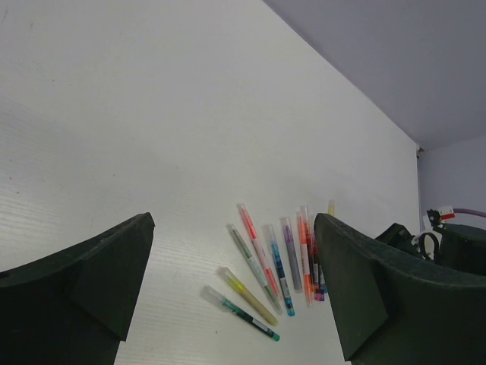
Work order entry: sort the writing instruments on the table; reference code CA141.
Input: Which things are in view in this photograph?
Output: A pale surface, several slender coloured sticks resembling pens, two dark gripper fingers, and some dark items with a cable at the right are in view.
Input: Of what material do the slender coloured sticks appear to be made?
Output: They appear to be made of plastic.
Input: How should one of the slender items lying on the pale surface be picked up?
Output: It should be grasped gently across its narrow width, near the middle, without disturbing its neighbours.
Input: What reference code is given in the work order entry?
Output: CA141
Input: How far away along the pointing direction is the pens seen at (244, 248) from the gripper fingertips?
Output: 0.110 meters
